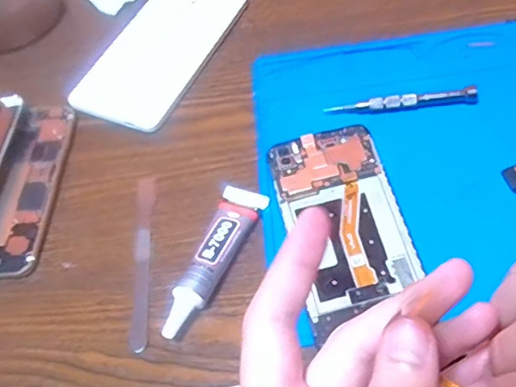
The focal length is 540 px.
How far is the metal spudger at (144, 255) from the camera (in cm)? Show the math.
Edges: (147, 177), (136, 354)
True size ≈ 11.0 cm
Size in pixels = sqrt((147 - 136)^2 + (354 - 177)^2) = 177 px
Depth = focal length * true size / size in pixels = 540 * 11.0 / 177 = 33.6 cm
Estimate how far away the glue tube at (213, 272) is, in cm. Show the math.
Edges: (247, 190), (170, 340)
True size ≈ 10.1 cm
Size in pixels = sqrt((247 - 170)^2 + (340 - 190)^2) = 169 px
Depth = focal length * true size / size in pixels = 540 * 10.1 / 169 = 32.3 cm
